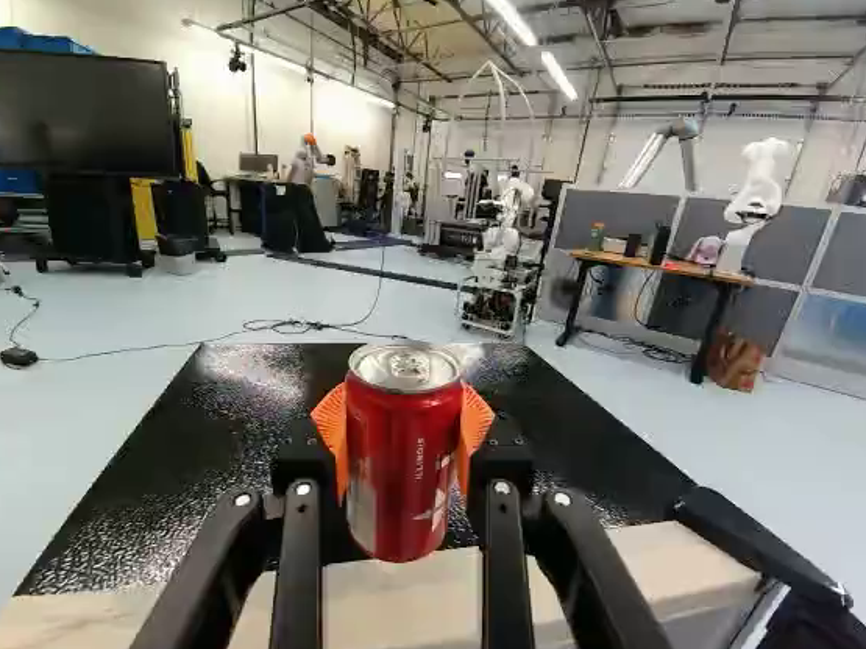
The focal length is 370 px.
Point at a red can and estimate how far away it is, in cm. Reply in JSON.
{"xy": [393, 468], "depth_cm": 17.0}
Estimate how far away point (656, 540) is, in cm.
25.3
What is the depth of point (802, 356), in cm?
259.1
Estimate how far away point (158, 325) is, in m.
2.634
